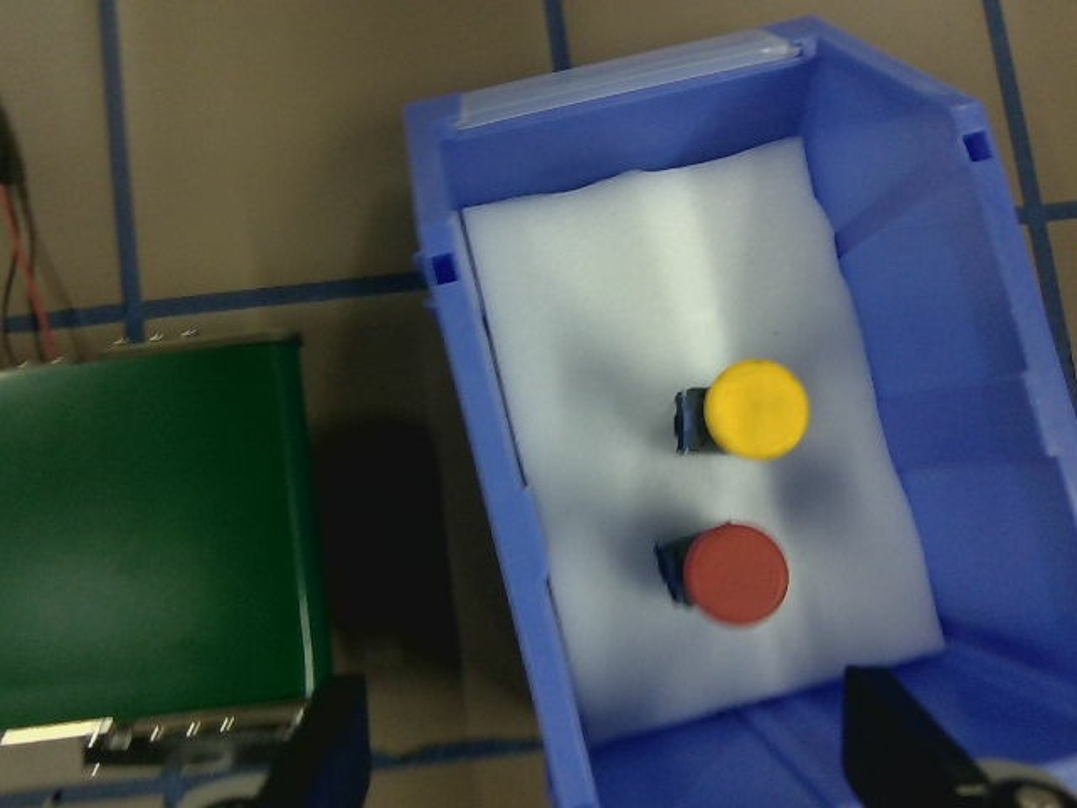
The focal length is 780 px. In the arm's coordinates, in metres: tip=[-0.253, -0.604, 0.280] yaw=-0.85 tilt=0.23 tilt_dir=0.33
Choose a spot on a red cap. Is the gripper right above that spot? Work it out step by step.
Red cap: at (734, 564)
Going straight down, the gripper lands at: (546, 598)
Error right in the image ≈ 0.083 m
Error up in the image ≈ 0.005 m
Image right, in the arm's axes = (cos(yaw), sin(yaw)) = (cos(-0.85), sin(-0.85)) = (0.660, -0.751)
Image up, in the arm's axes = (-sin(yaw), cos(yaw)) = (0.751, 0.660)
Move = error right × image right + error up × image up = 0.083 × (0.660, -0.751) + 0.005 × (0.751, 0.660) = (0.059, -0.059) m
Target = tip + move = (-0.253, -0.604) + (0.059, -0.059) = (-0.194, -0.663) m
Length of the move = √(0.059² + (-0.059)²) = 0.083 m
Lined up (within 0.02 m)? 0.083 ≥ 0.02, so no
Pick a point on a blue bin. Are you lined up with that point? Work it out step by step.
Blue bin: at (902, 155)
Going straight down, the gripper lands at: (546, 598)
Error right in the image ≈ 0.164 m
Error up in the image ≈ 0.181 m
Image right, in the arm's axes = (cos(yaw), sin(yaw)) = (cos(-0.85), sin(-0.85)) = (0.660, -0.751)
Image up, in the arm's axes = (-sin(yaw), cos(yaw)) = (0.751, 0.660)
Move = error right × image right + error up × image up = 0.164 × (0.660, -0.751) + 0.181 × (0.751, 0.660) = (0.244, -0.004) m
Target = tip + move = (-0.253, -0.604) + (0.244, -0.004) = (-0.009, -0.608) m
Length of the move = √(0.244² + (-0.004)²) = 0.244 m
Lined up (within 0.02 m)? 0.244 ≥ 0.02, so no
